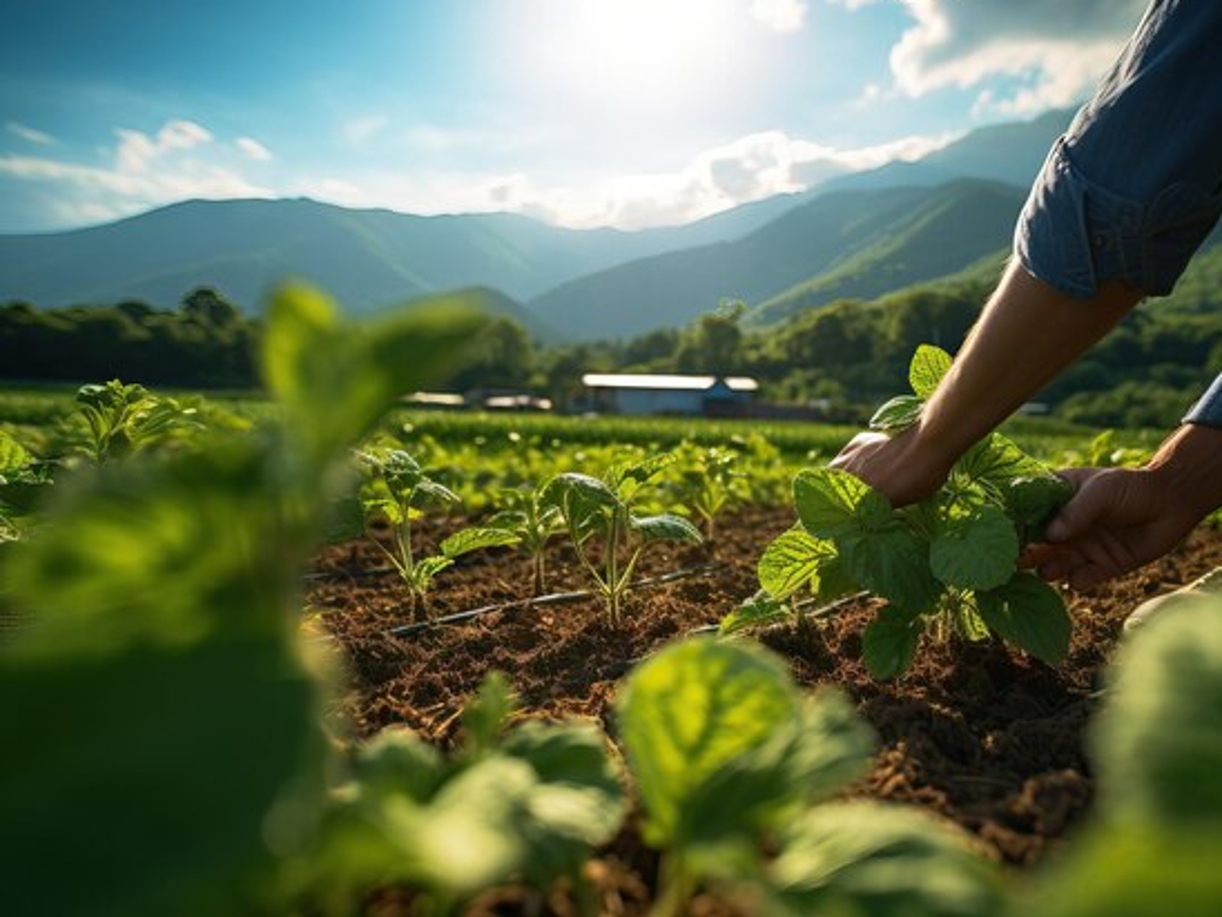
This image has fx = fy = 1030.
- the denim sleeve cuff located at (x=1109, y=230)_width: 144 mm.
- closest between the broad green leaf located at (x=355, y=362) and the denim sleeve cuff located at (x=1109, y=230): The broad green leaf.
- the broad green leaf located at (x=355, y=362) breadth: 49 mm.
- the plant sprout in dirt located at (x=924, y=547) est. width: 263 mm.
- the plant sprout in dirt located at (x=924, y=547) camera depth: 839 mm.
